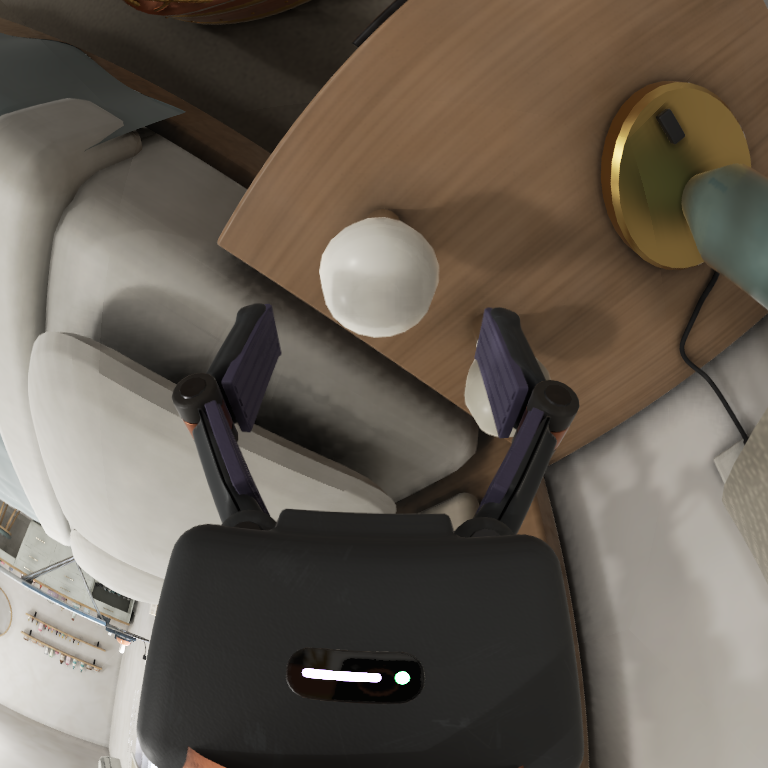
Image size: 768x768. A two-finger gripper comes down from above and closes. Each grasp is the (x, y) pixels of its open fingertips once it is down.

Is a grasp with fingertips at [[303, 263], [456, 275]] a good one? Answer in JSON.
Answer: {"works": true}

